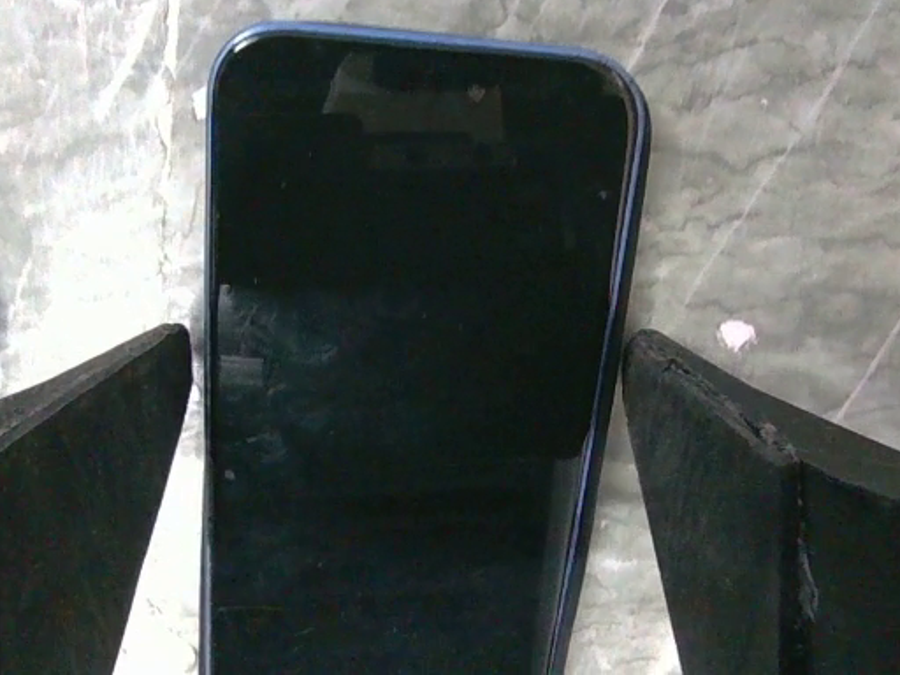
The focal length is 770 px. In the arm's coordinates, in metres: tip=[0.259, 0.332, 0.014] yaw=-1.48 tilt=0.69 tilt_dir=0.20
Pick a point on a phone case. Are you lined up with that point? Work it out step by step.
Phone case: at (573, 526)
Where the gripper would land if lowered vertically: (406, 345)
Offset right in the image: about 0.034 m
Offset up in the image: about -0.040 m
Image right, in the arm's axes = (cos(yaw), sin(yaw)) = (cos(-1.48), sin(-1.48)) = (0.091, -0.996)
Image up, in the arm's axes = (-sin(yaw), cos(yaw)) = (0.996, 0.091)
Move = offset right * image right + offset up * image up = 0.034 * (0.091, -0.996) + (-0.040) * (0.996, 0.091) = (-0.037, -0.038) m
Target = tip + move = (0.259, 0.332) + (-0.037, -0.038) = (0.222, 0.294) m
Length of the move = sqrt((-0.037)^2 + (-0.038)^2) = 0.053 m
Lined up (within 0.02 m)? 0.053 >= 0.02, so no
